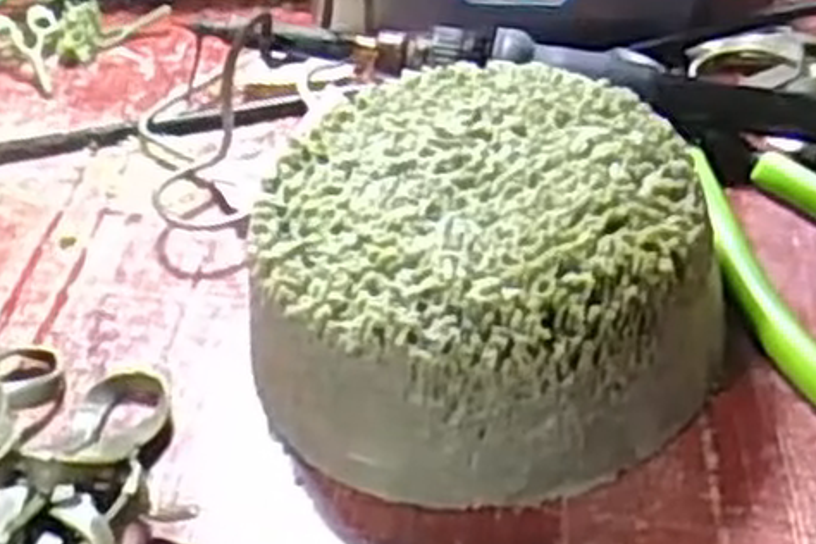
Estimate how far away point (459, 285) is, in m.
0.272
